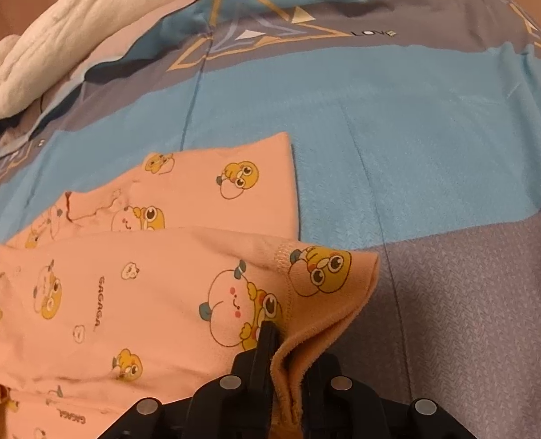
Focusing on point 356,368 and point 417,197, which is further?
point 417,197

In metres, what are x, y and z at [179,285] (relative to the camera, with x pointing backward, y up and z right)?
(-0.135, -0.033, -0.048)

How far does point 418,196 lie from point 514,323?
0.090 m

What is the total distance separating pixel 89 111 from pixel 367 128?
1.267ft

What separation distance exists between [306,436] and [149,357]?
0.306 ft

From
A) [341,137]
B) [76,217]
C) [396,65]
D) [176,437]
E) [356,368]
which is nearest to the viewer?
[176,437]

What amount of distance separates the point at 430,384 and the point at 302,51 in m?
0.325

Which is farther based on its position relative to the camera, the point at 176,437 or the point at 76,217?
the point at 76,217

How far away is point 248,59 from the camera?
11.17 inches

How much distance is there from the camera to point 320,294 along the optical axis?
3.68 inches

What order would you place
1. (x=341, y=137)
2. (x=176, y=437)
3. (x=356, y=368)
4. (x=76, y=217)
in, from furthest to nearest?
(x=76, y=217), (x=341, y=137), (x=356, y=368), (x=176, y=437)

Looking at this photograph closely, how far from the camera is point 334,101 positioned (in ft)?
0.667

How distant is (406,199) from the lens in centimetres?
14.2

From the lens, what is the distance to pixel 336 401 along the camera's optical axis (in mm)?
65

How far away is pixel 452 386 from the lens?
3.34 inches

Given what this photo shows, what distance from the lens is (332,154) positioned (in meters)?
0.171

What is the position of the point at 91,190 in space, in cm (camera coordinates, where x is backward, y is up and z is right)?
(-21.8, 3.3, -16.7)

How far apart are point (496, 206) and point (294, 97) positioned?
0.174 metres

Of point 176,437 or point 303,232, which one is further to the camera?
point 303,232

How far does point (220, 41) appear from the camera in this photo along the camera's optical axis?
0.339m

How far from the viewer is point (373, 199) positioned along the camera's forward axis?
146 mm

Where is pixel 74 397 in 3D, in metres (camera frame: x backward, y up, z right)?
(-0.114, -0.106, -0.131)

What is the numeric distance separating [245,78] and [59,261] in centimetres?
23.8
